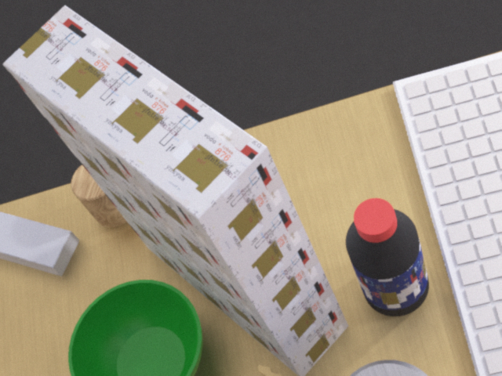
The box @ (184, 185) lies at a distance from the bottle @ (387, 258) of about 21.5 cm.
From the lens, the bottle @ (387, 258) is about 71.8 cm away.
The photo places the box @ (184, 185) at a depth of 56.3 cm.
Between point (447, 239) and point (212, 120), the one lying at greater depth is point (447, 239).
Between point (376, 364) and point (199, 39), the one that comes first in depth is point (376, 364).
